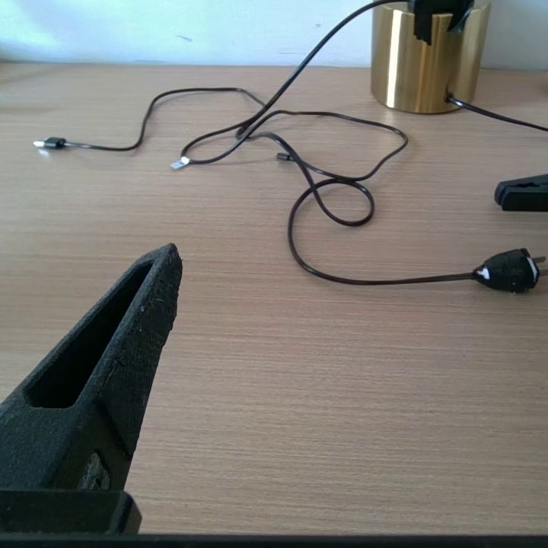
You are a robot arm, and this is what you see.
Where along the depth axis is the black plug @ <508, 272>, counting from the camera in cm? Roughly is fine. About 35 centimeters.
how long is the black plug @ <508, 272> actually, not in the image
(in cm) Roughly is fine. 4 centimeters end to end.
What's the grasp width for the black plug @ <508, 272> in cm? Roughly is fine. 3 centimeters, roughly.
